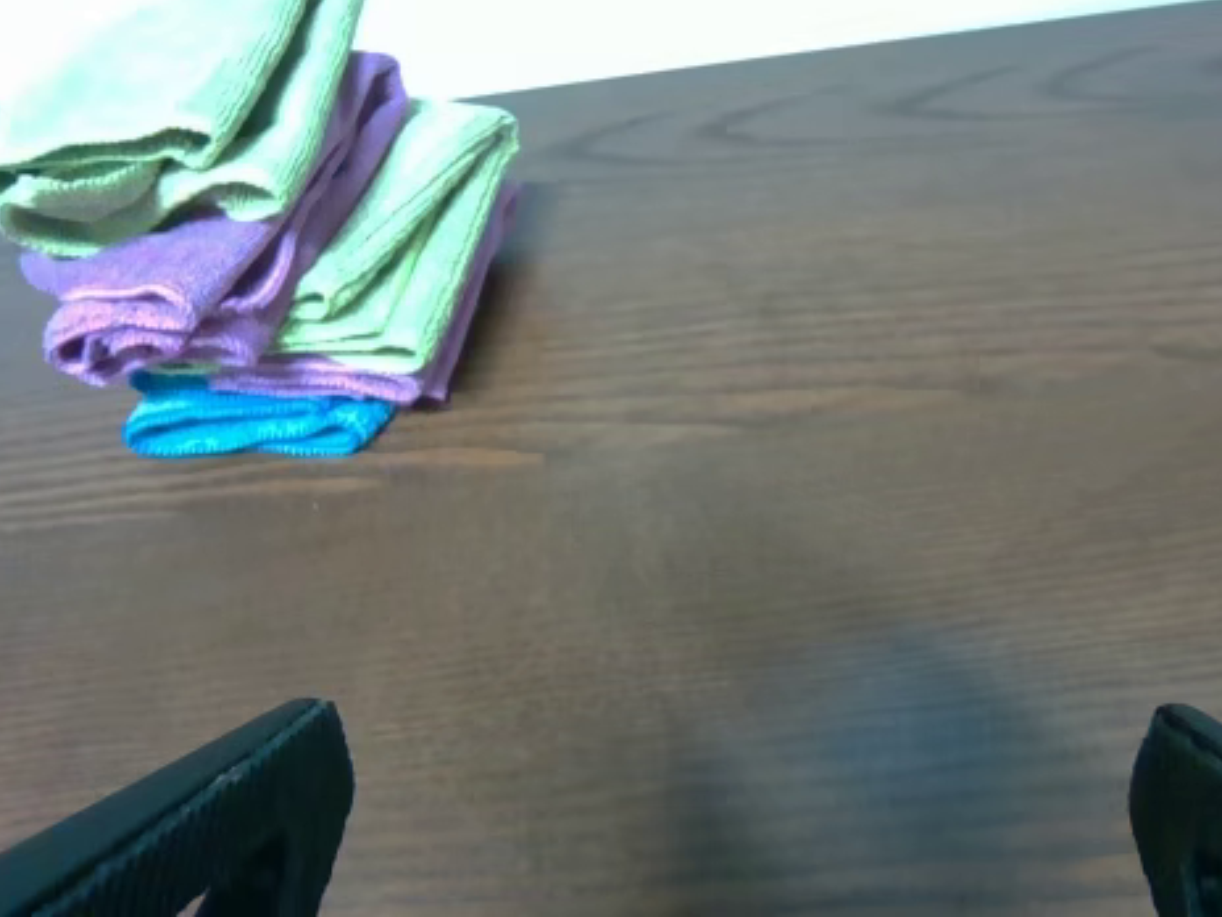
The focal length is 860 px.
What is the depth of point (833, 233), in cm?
41.3
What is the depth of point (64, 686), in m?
0.267
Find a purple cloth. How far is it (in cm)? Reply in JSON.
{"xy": [180, 296], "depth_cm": 26.4}
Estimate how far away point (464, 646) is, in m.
0.266
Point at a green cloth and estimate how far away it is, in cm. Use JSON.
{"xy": [385, 280], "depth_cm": 32.0}
